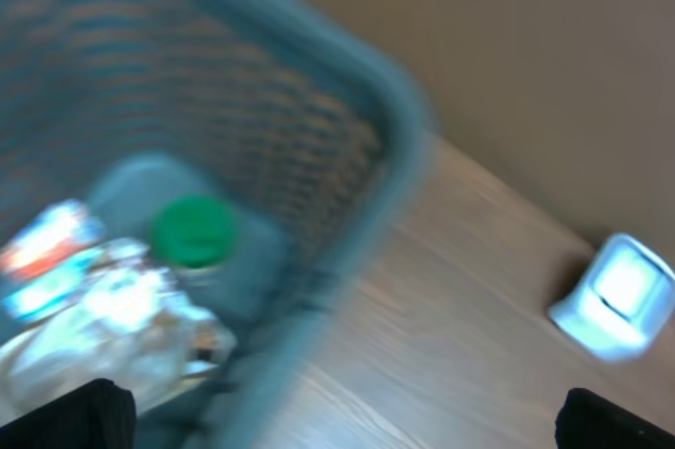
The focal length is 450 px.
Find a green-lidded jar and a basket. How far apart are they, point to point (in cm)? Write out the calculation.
Green-lidded jar: pixel (196, 225), depth ≈ 40.4 cm
Basket: pixel (125, 104), depth ≈ 42.4 cm
Gap in the image plane ≈ 13.8 cm
Depth gap = 42.4 − 40.4 = 2.0 cm
Straight-line distance = √(gap in the image plane² + depth gap²) = √(13.8² + 2.0²) = 13.9 cm
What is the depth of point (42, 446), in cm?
7.1
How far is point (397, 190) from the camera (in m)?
0.265
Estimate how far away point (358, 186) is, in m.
0.347
